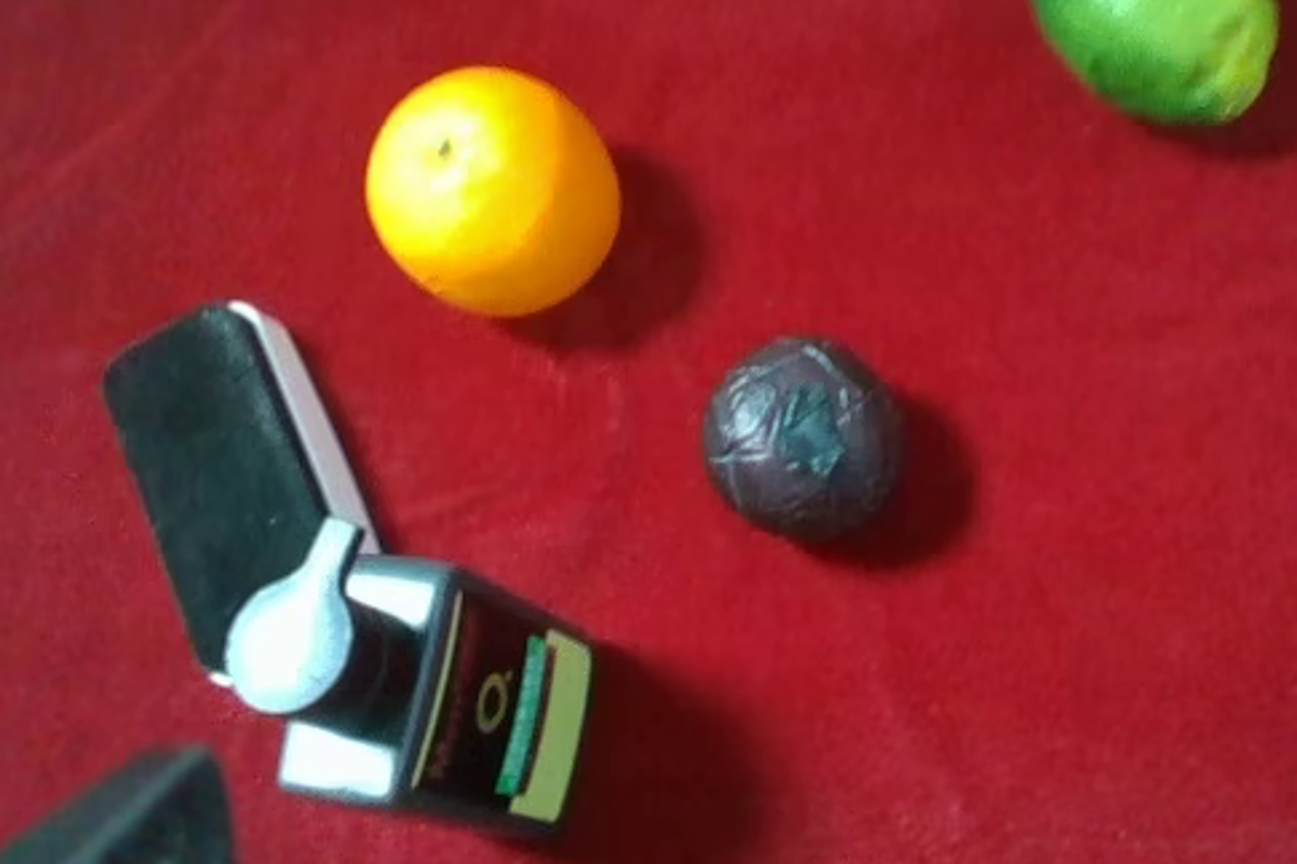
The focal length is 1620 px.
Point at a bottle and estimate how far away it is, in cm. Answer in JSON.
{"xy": [431, 694], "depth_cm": 40.7}
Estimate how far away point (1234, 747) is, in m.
0.45
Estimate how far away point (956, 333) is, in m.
0.50
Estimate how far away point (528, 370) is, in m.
0.54
